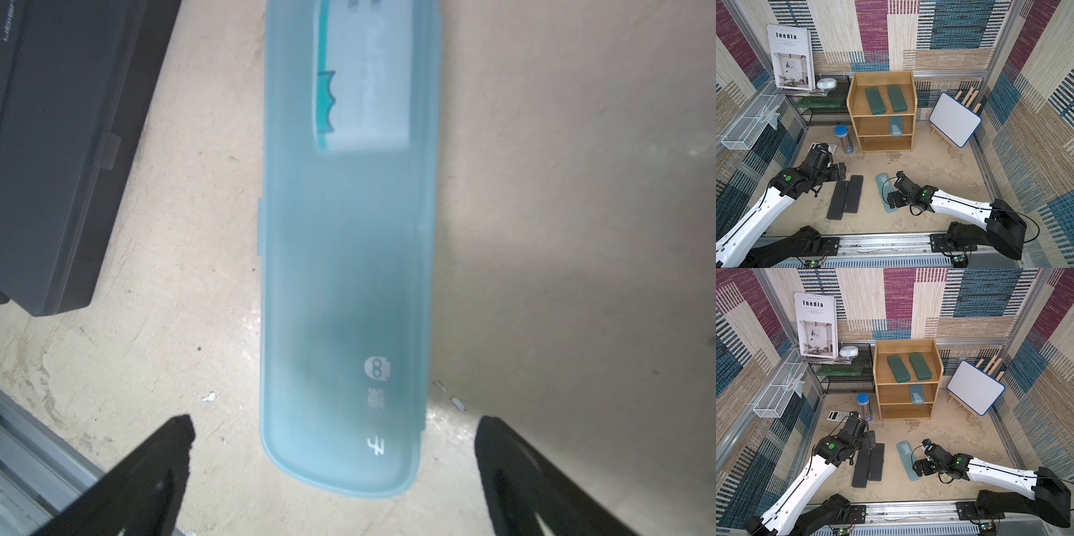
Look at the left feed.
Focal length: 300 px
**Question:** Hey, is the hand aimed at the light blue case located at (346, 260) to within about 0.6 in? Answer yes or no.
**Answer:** No.

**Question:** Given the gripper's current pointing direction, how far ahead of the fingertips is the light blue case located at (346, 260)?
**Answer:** 6 cm ahead.

